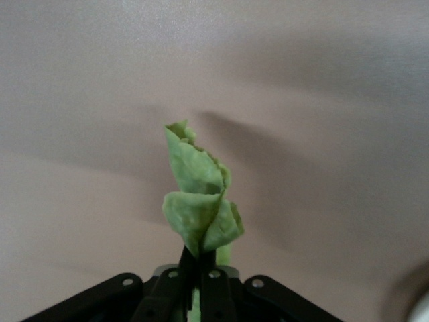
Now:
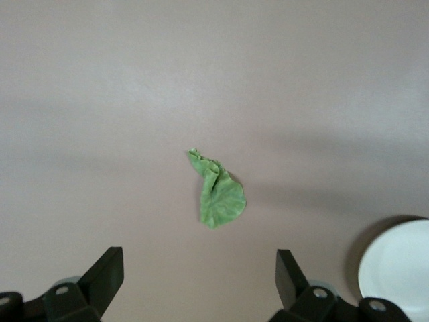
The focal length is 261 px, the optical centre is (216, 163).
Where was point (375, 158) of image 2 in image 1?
out of view
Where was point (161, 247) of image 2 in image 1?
[91, 250]
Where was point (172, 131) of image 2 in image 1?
[77, 47]
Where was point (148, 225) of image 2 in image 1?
[64, 218]
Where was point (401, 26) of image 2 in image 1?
out of view
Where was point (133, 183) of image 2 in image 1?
[24, 149]
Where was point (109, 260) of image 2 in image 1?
on the gripper
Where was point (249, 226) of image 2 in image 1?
hidden
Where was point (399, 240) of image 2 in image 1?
out of view
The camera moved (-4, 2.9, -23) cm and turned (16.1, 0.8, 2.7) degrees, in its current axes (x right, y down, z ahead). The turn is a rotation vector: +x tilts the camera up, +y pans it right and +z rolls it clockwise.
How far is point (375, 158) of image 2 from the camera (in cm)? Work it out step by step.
Same point in image 1: out of view, so can't triangulate
Depth by eye ≈ 42.4 cm
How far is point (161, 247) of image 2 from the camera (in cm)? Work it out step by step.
Same point in image 1: (91, 250)
Lens distortion: small
Corrected for the turn = (91, 250) rotated by (-16.1, -0.8, -2.7) degrees = (73, 351)
Parallax in y = 351 − 247 = 104 px
Pixels from centre = 351 − 163 = 188 px
Depth = (focal length × move down − pixels from centre × move ahead) ÷ parallax = (261 × 2.9 − 188 × (-23)) ÷ 104 = (756.9 − (-4324)) ÷ 104 = 5080.9 ÷ 104 = 48.9 cm
